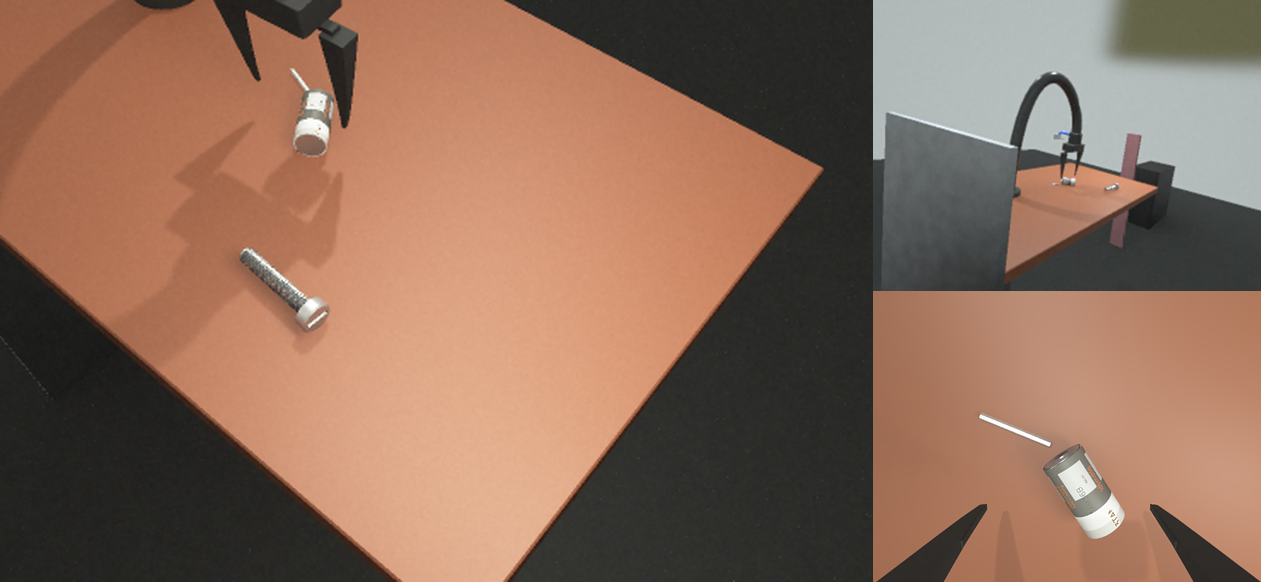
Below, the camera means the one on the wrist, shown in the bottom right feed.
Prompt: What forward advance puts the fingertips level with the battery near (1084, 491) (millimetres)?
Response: 6 millimetres.

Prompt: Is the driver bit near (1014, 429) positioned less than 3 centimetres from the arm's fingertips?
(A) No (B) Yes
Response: (A) No

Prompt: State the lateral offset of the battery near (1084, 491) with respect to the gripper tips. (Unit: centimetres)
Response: Right by 1.1 centimetres.

